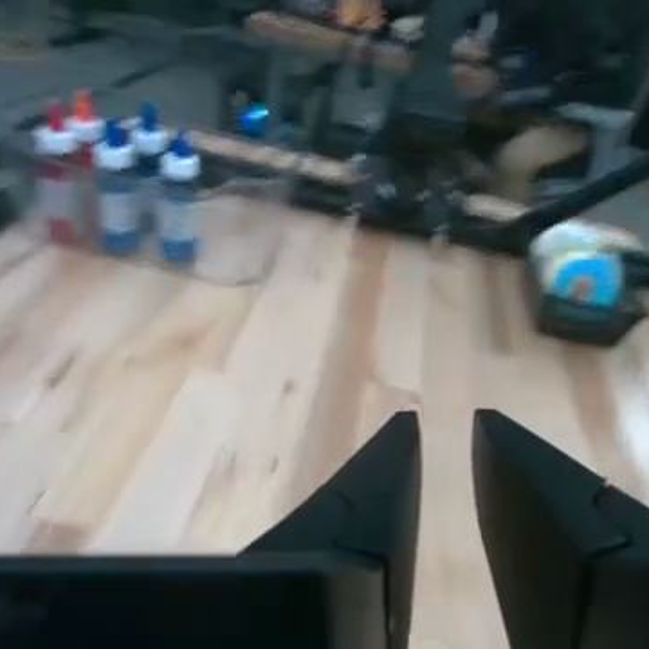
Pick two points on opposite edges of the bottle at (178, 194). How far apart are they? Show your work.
Real size ≈ 11.6 cm
Edge pixels: (177, 262), (180, 132)
Apparent size = sqrt((180 - 177)^2 + (262 - 132)^2) = 130 px
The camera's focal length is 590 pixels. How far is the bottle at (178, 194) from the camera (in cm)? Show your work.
Depth = focal length * real size / apparent size = 590 * 11.6 / 130 = 52.6 cm
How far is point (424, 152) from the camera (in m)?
0.670
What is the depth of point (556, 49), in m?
1.981
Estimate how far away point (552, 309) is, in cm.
57.6
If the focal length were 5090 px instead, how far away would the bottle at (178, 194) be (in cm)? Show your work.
Depth = focal length * real size / apparent size = 5090 * 11.6 / 130 = 454.2 cm
